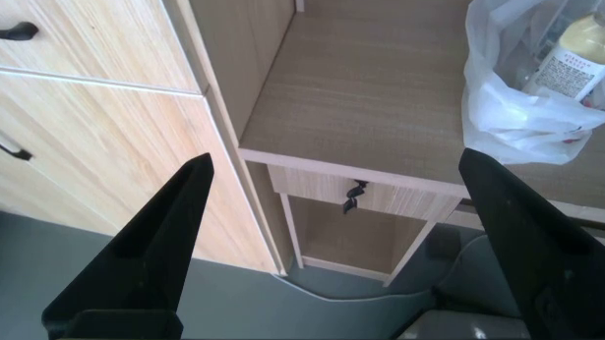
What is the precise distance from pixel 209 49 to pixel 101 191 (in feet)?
1.700

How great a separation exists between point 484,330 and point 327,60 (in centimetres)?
92.6

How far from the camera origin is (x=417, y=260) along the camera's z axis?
3.508 ft

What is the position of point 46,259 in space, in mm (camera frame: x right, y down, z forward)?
(-953, 336, 1202)

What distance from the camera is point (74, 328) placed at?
0.213 ft

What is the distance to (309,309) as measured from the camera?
3.365 feet

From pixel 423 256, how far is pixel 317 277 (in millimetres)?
363

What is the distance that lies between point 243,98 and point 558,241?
1.339 ft

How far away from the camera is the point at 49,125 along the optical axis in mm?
484

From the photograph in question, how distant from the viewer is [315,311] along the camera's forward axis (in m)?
1.020

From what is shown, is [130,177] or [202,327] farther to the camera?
[202,327]

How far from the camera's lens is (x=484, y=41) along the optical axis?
484mm

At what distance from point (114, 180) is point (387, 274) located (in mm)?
753

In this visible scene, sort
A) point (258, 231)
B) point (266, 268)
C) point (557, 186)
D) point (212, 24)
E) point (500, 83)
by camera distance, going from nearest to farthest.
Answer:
point (212, 24) → point (500, 83) → point (557, 186) → point (258, 231) → point (266, 268)

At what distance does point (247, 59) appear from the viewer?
437 millimetres

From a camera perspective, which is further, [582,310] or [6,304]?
[6,304]

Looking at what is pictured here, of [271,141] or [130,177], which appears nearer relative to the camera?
[271,141]

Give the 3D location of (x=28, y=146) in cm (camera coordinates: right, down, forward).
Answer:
(-48.2, -4.1, 57.1)

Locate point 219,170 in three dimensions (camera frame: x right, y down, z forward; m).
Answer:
(-0.124, 0.002, 0.492)

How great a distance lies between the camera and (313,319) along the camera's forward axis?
100.7 cm

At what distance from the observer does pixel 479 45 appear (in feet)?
1.480

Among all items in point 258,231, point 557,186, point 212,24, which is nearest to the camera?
point 212,24

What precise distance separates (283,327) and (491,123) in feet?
2.882
